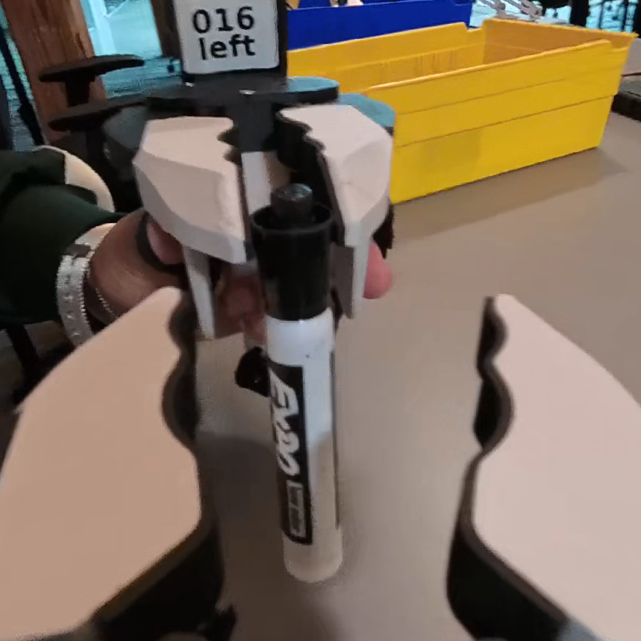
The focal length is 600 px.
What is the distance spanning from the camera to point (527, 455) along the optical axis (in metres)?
0.084

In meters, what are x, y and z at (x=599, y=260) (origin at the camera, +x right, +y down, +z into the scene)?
(0.192, -0.041, 0.407)

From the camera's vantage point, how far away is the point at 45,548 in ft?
0.234

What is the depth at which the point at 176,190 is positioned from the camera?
146 millimetres

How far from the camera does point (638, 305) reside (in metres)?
0.356

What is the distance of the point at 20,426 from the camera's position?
0.293 feet

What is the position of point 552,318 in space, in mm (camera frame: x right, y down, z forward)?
(139, -1, 354)

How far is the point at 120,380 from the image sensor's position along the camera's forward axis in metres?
0.099

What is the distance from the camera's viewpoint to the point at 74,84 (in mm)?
1444

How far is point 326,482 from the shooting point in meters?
0.164

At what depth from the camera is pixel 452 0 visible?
0.880m

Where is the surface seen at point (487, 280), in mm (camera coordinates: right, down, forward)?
(113, -26, 399)
